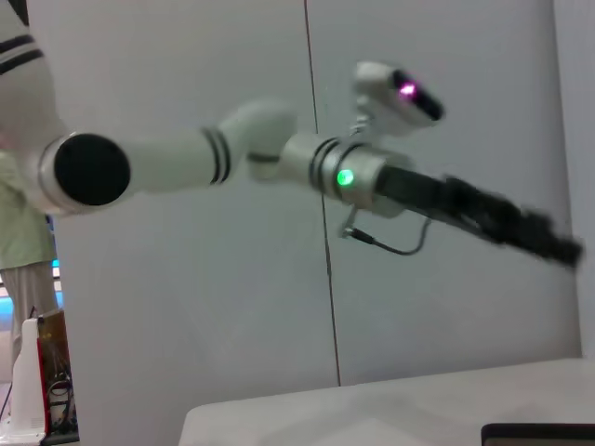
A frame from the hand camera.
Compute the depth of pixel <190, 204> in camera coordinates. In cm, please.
84.3 centimetres.

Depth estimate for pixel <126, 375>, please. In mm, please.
846 millimetres.

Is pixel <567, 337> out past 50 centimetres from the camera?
Yep.

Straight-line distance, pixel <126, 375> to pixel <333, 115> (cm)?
49.6 centimetres.

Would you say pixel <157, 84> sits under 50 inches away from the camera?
Yep.

